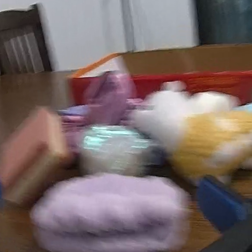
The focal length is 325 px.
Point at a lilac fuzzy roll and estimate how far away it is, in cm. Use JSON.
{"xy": [109, 217], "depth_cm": 20.1}
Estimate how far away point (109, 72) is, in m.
0.350
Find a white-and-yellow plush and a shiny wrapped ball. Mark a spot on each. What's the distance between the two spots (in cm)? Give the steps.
White-and-yellow plush: pixel (207, 132), depth ~ 26.7 cm
Shiny wrapped ball: pixel (113, 149), depth ~ 28.5 cm
Offset across the image ~ 8.2 cm
Depth offset = 28.5 - 26.7 = 1.8 cm
Distance = sqrt(offset across the image**2 + depth offset**2) = sqrt(8.2**2 + 1.8**2) = 8.4 cm
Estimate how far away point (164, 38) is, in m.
2.041
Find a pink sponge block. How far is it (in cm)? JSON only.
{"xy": [36, 151], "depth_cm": 27.7}
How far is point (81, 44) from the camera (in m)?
1.880
